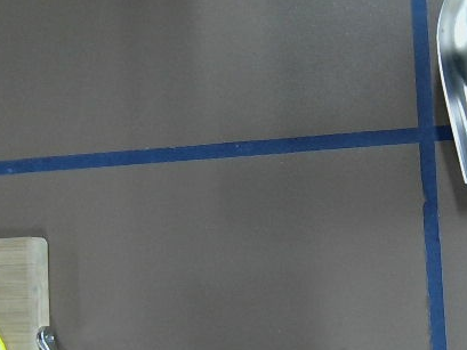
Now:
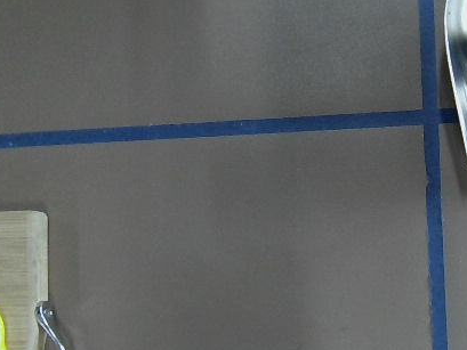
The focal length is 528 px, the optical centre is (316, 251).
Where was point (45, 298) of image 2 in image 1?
[46, 323]
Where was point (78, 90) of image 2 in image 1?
[74, 116]
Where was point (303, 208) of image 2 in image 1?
[300, 228]
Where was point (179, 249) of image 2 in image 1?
[178, 271]
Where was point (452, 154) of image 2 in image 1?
[449, 172]
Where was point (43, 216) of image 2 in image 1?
[43, 242]
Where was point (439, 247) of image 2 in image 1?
[437, 266]
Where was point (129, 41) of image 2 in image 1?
[124, 65]
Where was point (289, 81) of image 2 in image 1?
[283, 102]
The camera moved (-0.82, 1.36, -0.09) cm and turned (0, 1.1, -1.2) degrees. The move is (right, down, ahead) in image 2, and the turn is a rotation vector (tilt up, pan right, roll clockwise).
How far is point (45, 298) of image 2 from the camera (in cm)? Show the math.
Match in image 1: (46, 323)
Lens distortion: small
With the camera's turn undone = (46, 323) rotated by (0, -1.1, 1.2) degrees = (32, 318)
Parallax in y = 318 - 298 = 20 px
Pixels from centre = 318 - 251 = 67 px
Depth = (focal length * move down - pixels from centre * move ahead) / parallax = (528 * 1.36 - 67 * (-0.09)) / 20 = (718.08 - (-6.03)) / 20 = 724.11 / 20 = 36.2 cm
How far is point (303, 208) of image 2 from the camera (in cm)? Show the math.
Match in image 1: (300, 228)
Lens distortion: small
With the camera's turn undone = (300, 228) rotated by (0, -1.1, 1.2) degrees = (290, 228)
Parallax in y = 228 - 208 = 20 px
Pixels from centre = 228 - 251 = -23 px
Depth = (focal length * move down - pixels from centre * move ahead) / parallax = (528 * 1.36 - (-23) * (-0.09)) / 20 = (718.08 - 2.07) / 20 = 716.01 / 20 = 35.8 cm
